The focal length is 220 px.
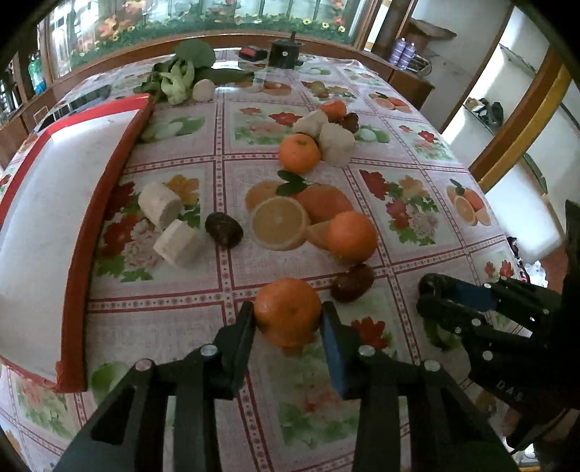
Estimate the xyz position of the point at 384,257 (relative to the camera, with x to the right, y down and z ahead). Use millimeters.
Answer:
(79, 6, 167)

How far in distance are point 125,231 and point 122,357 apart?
8.9cm

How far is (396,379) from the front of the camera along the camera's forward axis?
0.195 ft

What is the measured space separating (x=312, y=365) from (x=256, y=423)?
4.9cm

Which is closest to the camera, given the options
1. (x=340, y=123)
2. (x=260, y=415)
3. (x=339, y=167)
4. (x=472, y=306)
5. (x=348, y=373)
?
(x=348, y=373)

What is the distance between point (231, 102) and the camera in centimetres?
23.4

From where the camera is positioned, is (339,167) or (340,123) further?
(340,123)

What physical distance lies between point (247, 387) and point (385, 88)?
1.808 feet

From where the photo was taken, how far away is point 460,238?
0.649ft

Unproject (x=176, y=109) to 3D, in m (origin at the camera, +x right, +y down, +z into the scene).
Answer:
(-0.137, -0.176, 0.212)

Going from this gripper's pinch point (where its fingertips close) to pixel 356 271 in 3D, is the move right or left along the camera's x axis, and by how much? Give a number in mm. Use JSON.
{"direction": "right", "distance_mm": 45}

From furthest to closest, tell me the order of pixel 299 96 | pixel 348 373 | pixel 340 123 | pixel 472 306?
pixel 299 96 → pixel 340 123 → pixel 472 306 → pixel 348 373

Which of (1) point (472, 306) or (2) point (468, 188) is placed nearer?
(1) point (472, 306)

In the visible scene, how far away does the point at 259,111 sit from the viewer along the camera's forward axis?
232 mm

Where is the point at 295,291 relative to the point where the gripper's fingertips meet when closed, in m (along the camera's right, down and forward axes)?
(0.005, -0.015, -0.023)

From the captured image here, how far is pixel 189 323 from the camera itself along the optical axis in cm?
11.8

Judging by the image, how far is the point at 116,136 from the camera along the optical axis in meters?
0.176

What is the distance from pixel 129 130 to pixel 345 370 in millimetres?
238

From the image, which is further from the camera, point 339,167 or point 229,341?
point 339,167

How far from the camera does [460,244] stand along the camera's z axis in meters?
0.194

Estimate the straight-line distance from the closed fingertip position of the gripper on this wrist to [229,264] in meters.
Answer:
0.046

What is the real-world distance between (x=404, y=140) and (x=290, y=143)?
0.690 ft

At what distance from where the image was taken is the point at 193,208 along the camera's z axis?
154 millimetres

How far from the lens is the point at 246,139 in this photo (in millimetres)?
201

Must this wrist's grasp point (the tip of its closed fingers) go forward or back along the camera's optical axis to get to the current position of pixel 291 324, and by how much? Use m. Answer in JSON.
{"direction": "back", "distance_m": 0.029}

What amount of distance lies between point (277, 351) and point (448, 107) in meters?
1.626

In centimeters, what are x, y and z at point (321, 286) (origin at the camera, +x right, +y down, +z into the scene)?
(2.4, 2.4, 14.7)
